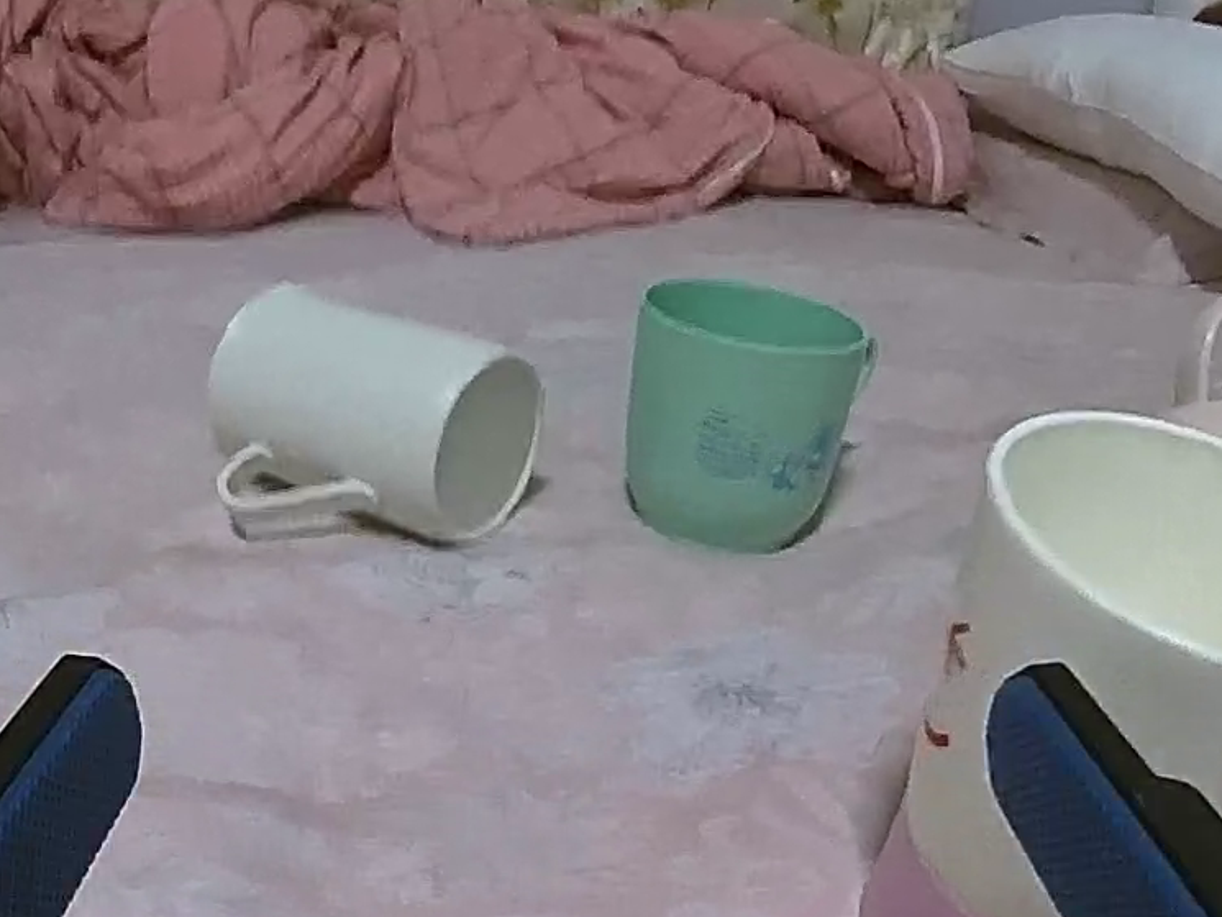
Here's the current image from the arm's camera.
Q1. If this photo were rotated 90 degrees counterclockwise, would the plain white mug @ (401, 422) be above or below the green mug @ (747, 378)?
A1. below

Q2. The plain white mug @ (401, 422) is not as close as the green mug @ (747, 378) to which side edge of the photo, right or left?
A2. right

